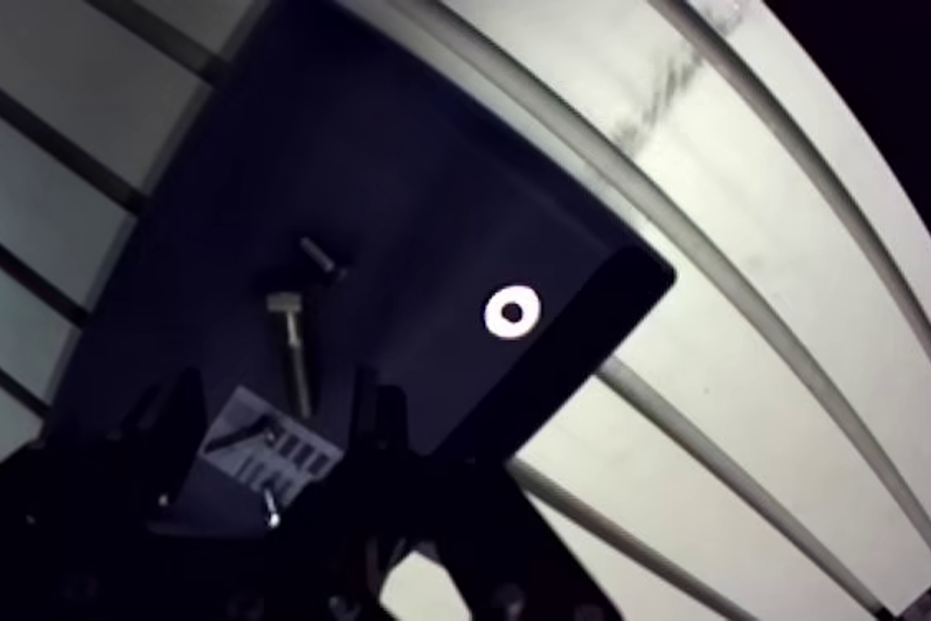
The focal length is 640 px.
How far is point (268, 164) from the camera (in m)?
0.176
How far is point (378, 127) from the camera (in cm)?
17.0
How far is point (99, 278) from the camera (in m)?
0.201
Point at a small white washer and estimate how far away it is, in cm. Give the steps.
Pixel: (517, 294)
Endpoints: (484, 312), (540, 312)
Apparent size = 540 − 484 = 56 px
Physical size ≈ 1.7 cm
Distance = focal length × physical size / apparent size = 640 × 1.7 / 56 = 19.4 cm
